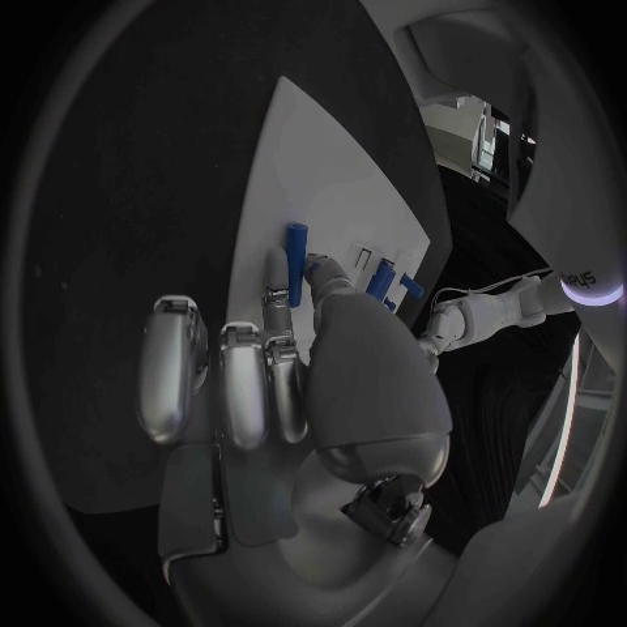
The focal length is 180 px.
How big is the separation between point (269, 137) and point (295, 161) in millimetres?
23

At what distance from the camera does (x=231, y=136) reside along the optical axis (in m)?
0.076

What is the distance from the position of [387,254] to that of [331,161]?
15.4 cm

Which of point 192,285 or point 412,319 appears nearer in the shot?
point 192,285

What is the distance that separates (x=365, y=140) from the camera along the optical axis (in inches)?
4.74

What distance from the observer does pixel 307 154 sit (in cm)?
10.3

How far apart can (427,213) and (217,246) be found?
34.7cm

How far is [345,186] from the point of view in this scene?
13.5 centimetres

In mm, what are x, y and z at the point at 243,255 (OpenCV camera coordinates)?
(-46, -33, 117)

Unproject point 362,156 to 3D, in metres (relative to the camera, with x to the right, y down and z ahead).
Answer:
(0.047, -0.111, 0.128)

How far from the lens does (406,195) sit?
196mm

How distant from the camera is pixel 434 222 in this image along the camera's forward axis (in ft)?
1.014

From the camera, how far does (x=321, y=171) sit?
0.382 ft

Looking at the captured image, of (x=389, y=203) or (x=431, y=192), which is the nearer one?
(x=389, y=203)

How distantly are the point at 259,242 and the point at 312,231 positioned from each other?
4.7 cm

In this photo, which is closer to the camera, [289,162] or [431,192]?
[289,162]

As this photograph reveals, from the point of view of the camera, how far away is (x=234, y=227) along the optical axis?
106 mm
